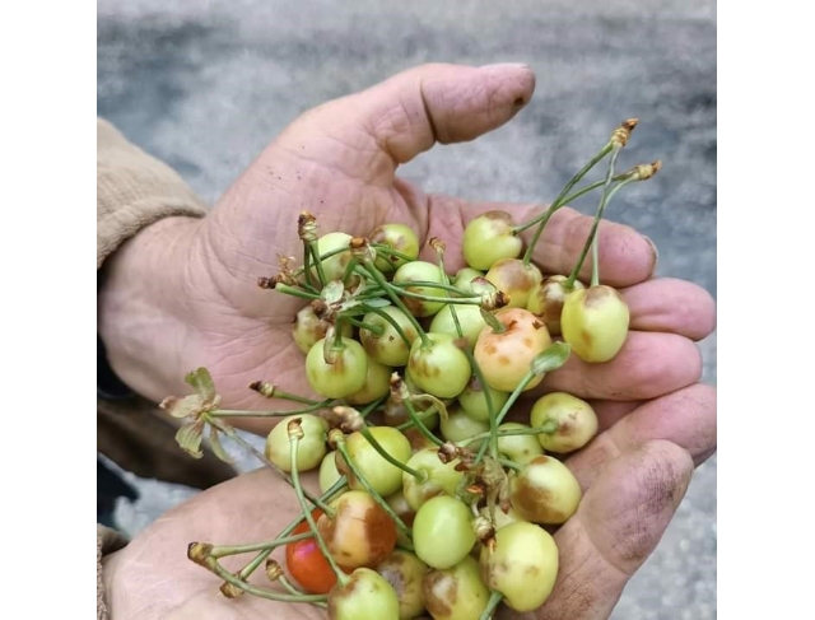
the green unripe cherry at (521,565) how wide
1.9 centimeters

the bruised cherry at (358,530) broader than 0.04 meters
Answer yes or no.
no

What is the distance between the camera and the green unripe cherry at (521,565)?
31.6 centimeters

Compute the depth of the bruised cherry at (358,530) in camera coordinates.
33.0 centimeters

